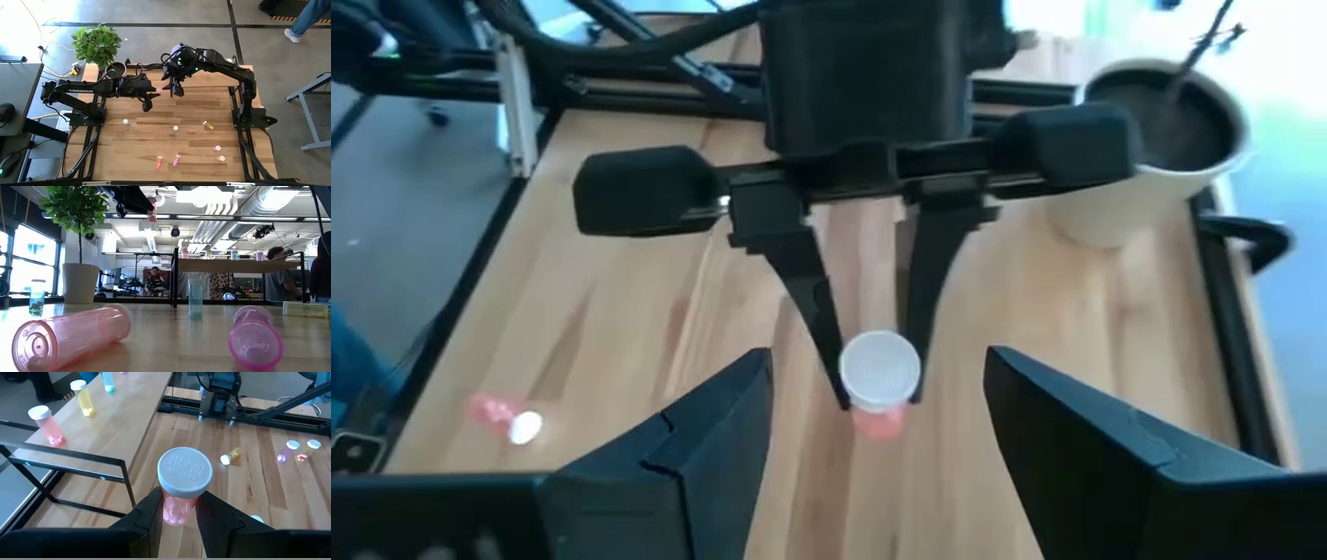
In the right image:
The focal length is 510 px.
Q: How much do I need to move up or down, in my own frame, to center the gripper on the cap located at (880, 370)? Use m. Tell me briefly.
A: Approximately 0.030 meters down.
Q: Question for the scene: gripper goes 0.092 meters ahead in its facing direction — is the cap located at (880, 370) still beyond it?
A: no
